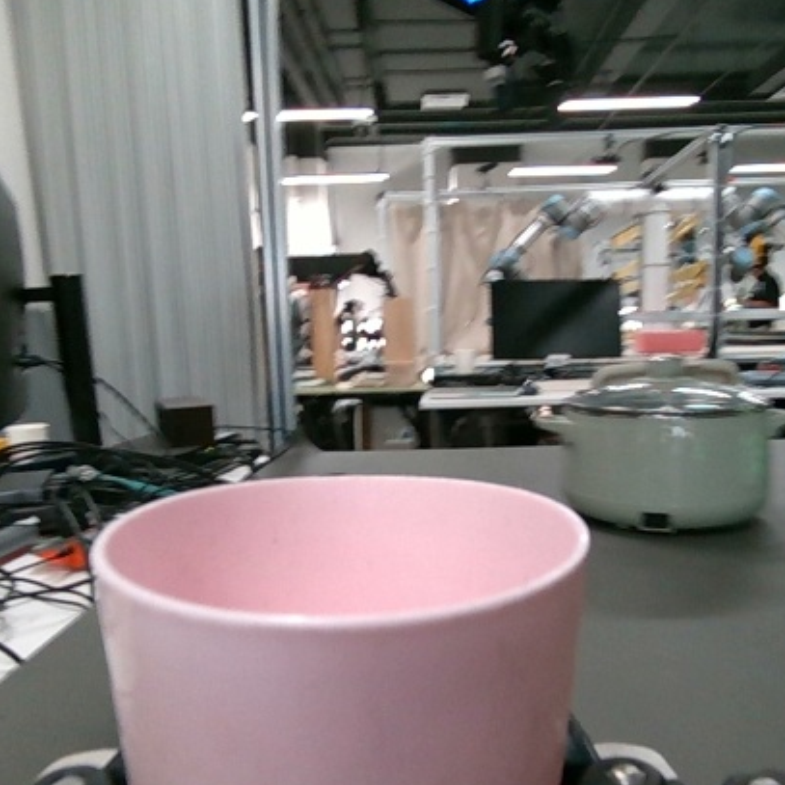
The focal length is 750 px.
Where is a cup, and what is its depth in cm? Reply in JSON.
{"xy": [344, 654], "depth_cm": 7.6}
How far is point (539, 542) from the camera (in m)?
0.115
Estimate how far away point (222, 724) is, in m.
0.080
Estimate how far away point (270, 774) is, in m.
0.080
